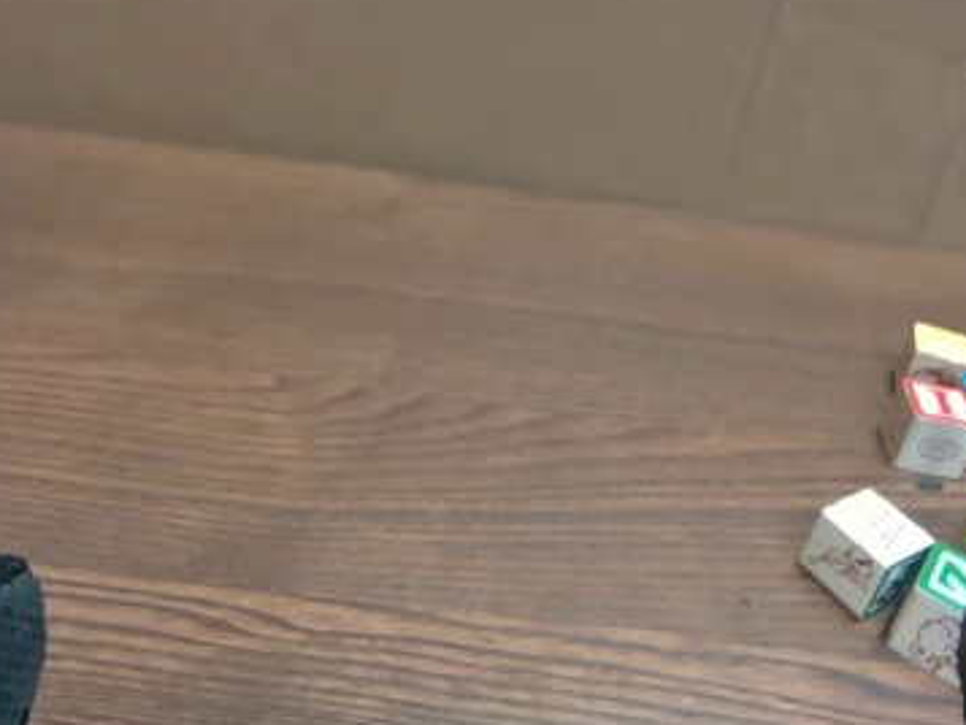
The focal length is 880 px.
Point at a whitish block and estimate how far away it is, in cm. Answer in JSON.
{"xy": [867, 550], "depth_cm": 31.0}
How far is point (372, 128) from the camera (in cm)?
60.2
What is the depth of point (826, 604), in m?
0.321
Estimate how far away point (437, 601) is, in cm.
30.0
